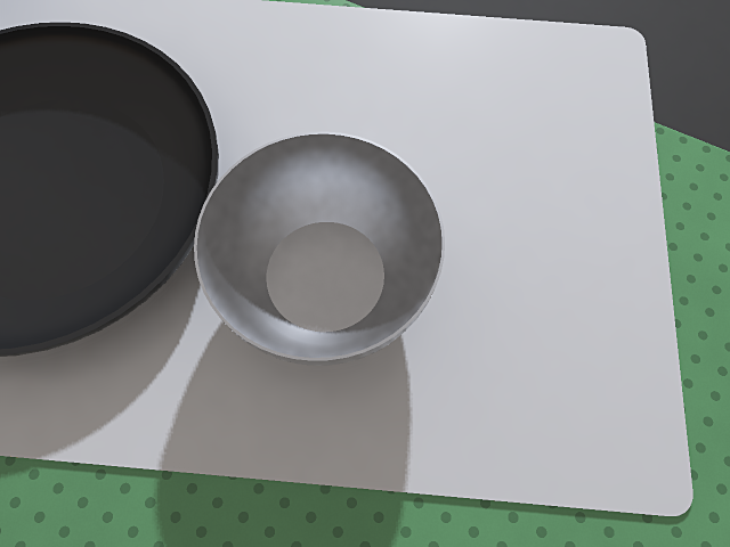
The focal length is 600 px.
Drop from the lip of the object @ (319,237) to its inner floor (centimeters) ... 4.2
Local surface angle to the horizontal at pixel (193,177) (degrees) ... 26
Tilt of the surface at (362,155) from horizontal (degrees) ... 81
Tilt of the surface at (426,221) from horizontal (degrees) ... 76
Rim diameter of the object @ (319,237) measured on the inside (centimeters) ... 9.8
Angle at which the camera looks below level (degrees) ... 69
